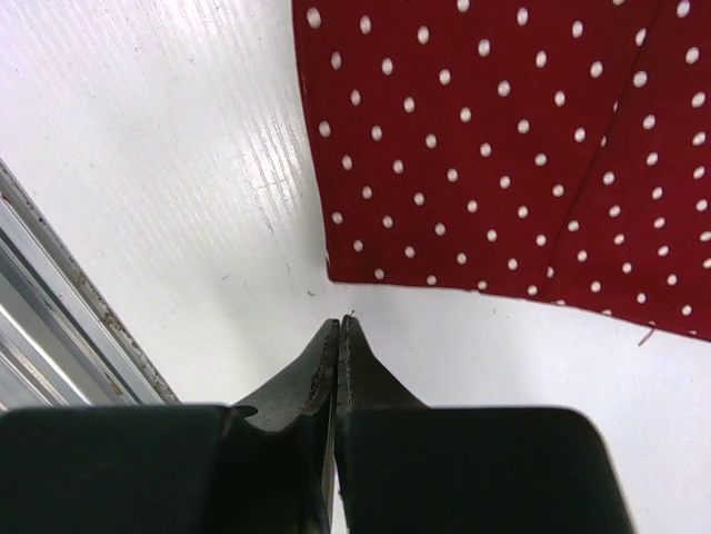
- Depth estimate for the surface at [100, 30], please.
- 4.8in
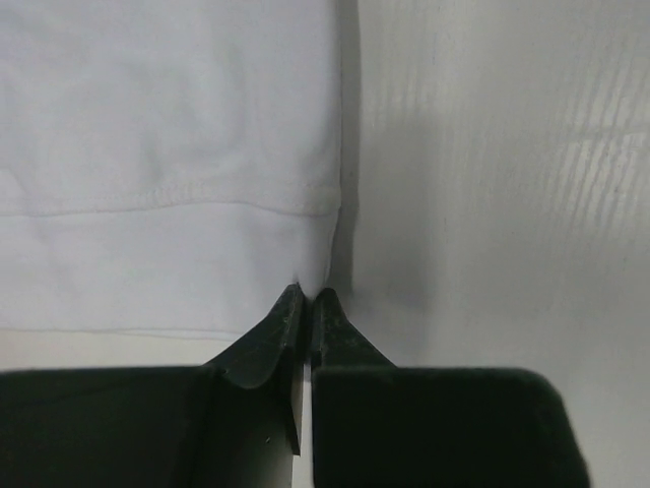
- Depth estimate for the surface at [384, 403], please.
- 1.3in
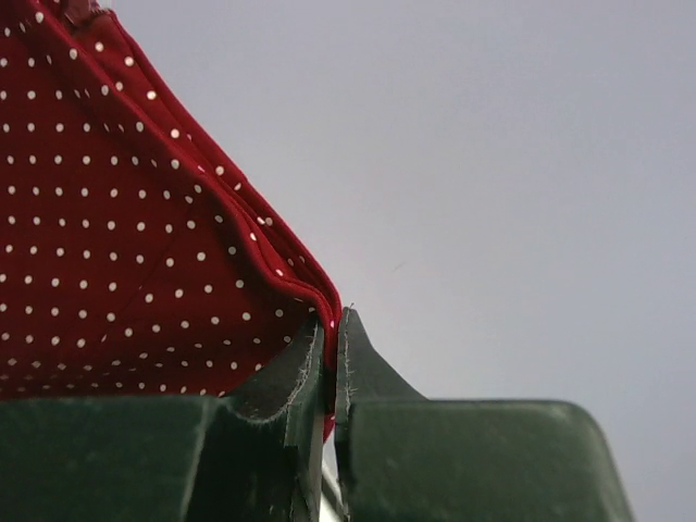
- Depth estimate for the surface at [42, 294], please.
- 7.4in
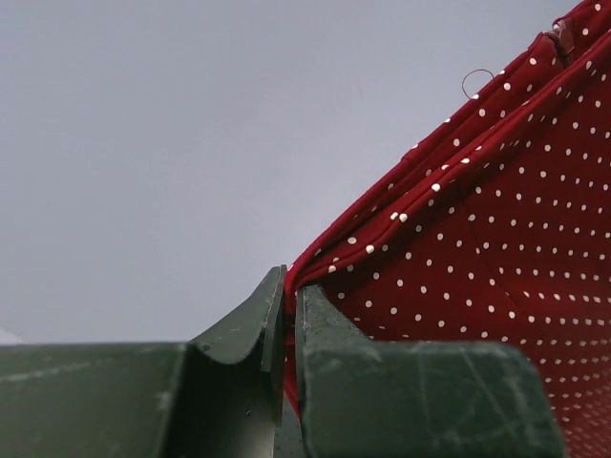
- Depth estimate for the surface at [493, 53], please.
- 26.7in
